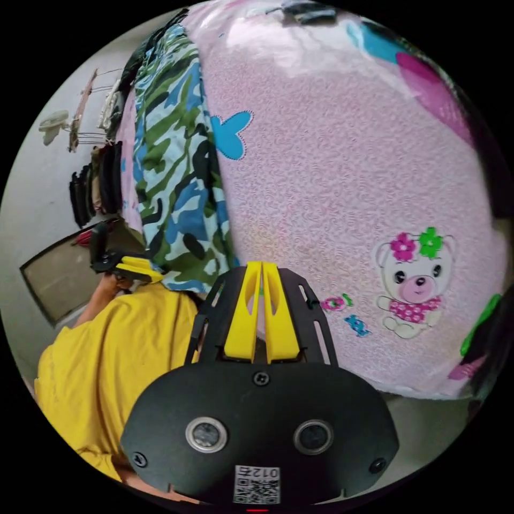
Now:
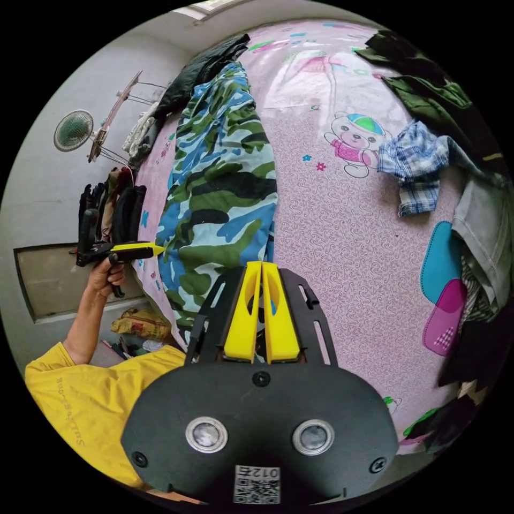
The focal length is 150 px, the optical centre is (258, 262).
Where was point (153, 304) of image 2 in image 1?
[139, 235]
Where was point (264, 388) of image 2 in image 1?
on the gripper
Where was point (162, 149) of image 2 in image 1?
[128, 106]
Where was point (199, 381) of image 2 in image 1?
on the gripper
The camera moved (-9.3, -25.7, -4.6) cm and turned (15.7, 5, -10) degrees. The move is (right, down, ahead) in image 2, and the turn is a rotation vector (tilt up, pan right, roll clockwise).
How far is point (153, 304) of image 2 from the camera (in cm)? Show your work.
Same point in image 1: (139, 235)
Lens distortion: too large to triangulate
Estimated depth ~ 56.3 cm
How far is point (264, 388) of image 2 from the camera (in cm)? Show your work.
Same point in image 1: it moves with the camera, so can't triangulate
Estimated depth ~ 4.1 cm
